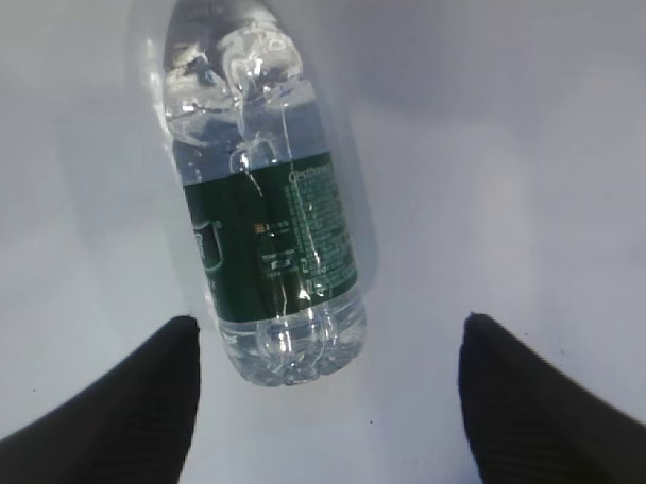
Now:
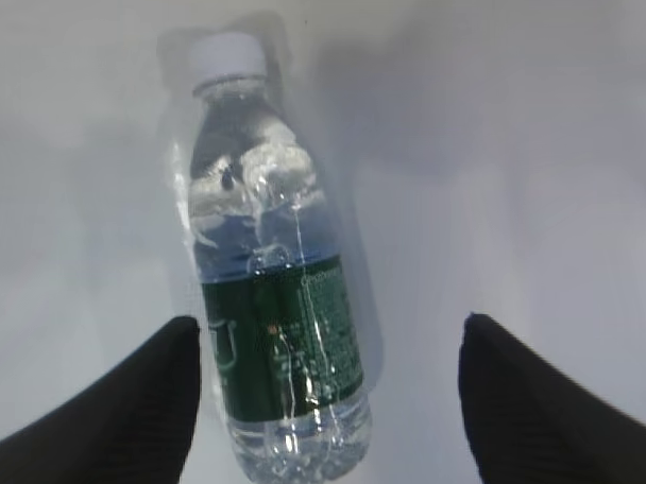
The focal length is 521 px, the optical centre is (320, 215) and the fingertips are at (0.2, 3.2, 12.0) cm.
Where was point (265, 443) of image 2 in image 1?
[257, 341]
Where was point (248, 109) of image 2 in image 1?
out of view
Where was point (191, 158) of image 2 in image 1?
[164, 48]
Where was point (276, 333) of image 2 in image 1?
[264, 232]
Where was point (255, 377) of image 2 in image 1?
[244, 277]
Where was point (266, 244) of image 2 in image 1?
[249, 139]
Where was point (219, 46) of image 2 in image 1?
out of view
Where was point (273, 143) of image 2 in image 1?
[254, 28]
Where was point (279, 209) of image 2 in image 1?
[263, 101]
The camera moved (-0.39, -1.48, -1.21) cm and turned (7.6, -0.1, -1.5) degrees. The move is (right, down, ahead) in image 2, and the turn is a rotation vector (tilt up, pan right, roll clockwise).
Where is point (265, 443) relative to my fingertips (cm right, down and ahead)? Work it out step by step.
In image 1: (257, 341)
Lens distortion: small, but the point shifts too little to triangulate reliably
Depth by eye: about 20.7 cm
Right of the camera = (x - centre x) * depth / focal length = (265 - 320) * 20.7 / 521 = -2.2 cm
Down from the camera = (y - centre y) * depth / focal length = (443 - 215) * 20.7 / 521 = 9.1 cm
From the fingertips = (right, down, depth) - fingertips = (-2.2, 9.1, 20.7) - (0.2, 3.2, 12.0) = (-2.4, 5.9, 8.7) cm
Would closing now pinch that exact spot? no
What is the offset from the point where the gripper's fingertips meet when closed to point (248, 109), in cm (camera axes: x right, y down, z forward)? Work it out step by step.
In image 1: out of view, so can't triangulate
Depth by eye: about 22.2 cm
Right of the camera = (x - centre x) * depth / focal length = (248 - 320) * 22.2 / 521 = -3.1 cm
Down from the camera = (y - centre y) * depth / focal length = (109 - 215) * 22.2 / 521 = -4.5 cm
From the fingertips = (right, down, depth) - fingertips = (-3.1, -4.5, 22.2) - (0.2, 3.2, 12.0) = (-3.3, -7.7, 10.2) cm
Would closing now pinch that exact spot? no
